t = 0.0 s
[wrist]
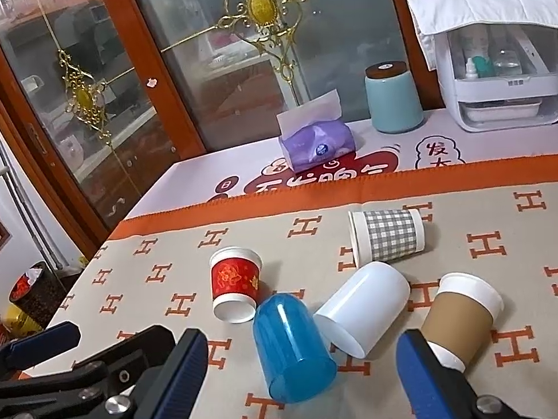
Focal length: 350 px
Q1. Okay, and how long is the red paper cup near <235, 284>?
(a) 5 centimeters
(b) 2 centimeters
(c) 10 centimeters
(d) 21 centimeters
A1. (c)

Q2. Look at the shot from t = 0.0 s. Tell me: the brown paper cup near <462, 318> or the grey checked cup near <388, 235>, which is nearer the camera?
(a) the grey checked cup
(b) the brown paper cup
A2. (b)

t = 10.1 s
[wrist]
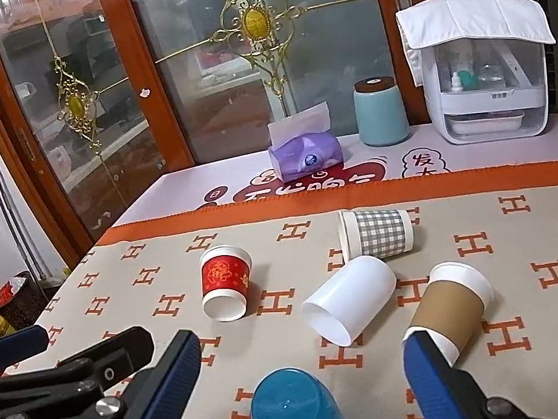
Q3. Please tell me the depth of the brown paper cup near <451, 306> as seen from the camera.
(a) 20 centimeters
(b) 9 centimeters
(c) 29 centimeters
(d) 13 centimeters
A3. (c)

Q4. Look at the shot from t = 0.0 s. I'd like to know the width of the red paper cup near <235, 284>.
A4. 6 centimeters.

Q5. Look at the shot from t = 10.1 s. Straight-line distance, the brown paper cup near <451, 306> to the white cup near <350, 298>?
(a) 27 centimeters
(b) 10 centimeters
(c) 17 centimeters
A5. (b)

